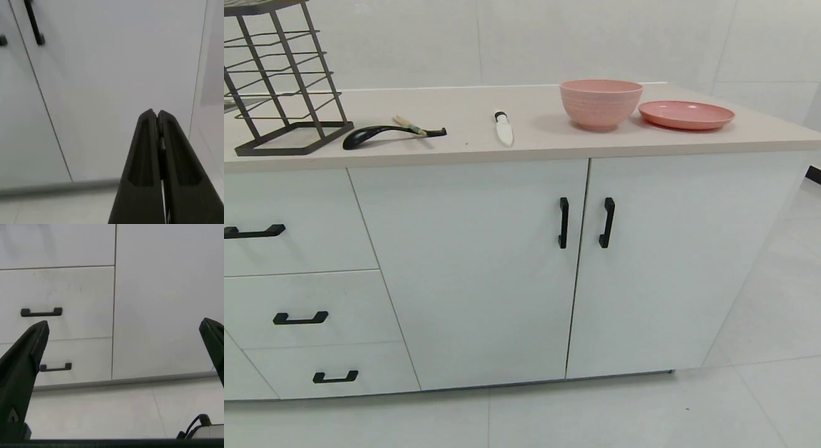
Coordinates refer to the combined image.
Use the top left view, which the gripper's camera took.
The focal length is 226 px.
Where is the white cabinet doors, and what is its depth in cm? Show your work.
Position in the image: (114, 82)
Edges: (41, 89), (194, 89)
Apparent span = 194 - 41 = 153 px
Actual span ~ 37.2 cm
Depth = focal length * actual span / apparent span = 226 * 37.2 / 153 = 54.9 cm
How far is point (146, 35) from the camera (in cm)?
47.6
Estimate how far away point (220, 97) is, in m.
1.26
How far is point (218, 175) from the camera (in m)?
0.86
